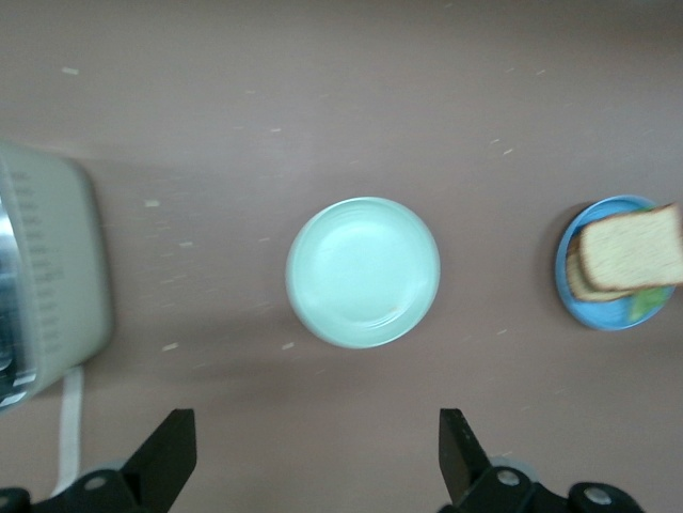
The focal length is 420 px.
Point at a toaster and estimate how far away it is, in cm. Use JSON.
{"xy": [48, 284], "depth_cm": 37.7}
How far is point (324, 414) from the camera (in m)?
0.576
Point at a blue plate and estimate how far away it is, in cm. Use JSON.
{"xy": [608, 316], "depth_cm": 62.3}
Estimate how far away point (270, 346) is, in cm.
55.6
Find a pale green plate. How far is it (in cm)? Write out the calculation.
Pixel: (363, 271)
Edge pixels: (344, 200), (380, 344)
Span in the image = sqrt((380 - 344)^2 + (344 - 200)^2) = 148 px
Real span: about 20.0 cm
Depth = focal length * real span / span in the image = 420 * 20.0 / 148 = 56.8 cm
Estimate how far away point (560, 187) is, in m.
0.603
